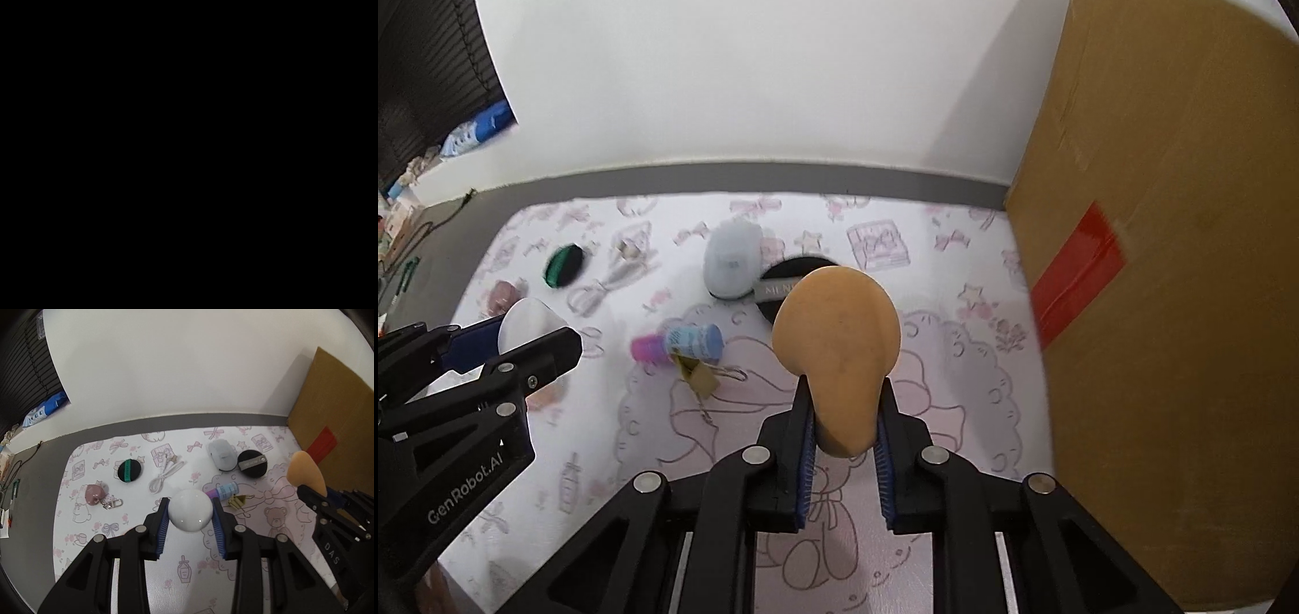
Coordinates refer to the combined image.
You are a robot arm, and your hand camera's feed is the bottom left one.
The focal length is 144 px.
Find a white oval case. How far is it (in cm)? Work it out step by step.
Pixel: (222, 458)
Edge pixels: (215, 439), (231, 470)
Span in pixels = sqrt((231 - 215)^2 + (470 - 439)^2) = 35 px
Actual span ≈ 5.9 cm
Distance = focal length * actual span / span in pixels = 144 * 5.9 / 35 = 24.3 cm
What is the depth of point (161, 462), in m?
0.24
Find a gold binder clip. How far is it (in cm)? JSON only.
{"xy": [238, 501], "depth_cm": 17.2}
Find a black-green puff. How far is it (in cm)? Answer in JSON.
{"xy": [129, 470], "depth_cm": 21.4}
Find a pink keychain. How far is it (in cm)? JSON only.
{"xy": [94, 494], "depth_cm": 18.4}
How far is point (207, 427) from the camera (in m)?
0.28
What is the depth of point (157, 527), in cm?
7.8
